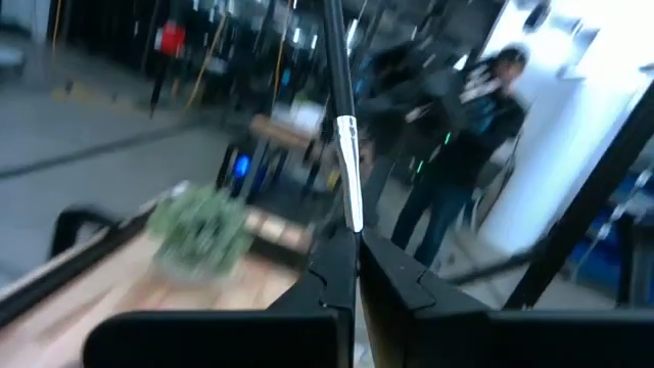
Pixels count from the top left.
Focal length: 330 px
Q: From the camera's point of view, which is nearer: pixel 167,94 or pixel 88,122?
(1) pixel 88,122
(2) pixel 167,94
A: (1)
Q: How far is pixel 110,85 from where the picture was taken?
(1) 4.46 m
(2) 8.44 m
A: (1)
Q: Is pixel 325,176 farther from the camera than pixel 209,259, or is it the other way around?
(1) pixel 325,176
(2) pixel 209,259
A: (1)
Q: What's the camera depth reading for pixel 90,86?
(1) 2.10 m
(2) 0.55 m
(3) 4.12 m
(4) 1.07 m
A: (3)
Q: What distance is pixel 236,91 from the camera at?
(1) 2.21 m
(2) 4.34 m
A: (2)
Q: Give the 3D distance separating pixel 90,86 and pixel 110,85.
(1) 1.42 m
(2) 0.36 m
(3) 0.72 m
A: (2)
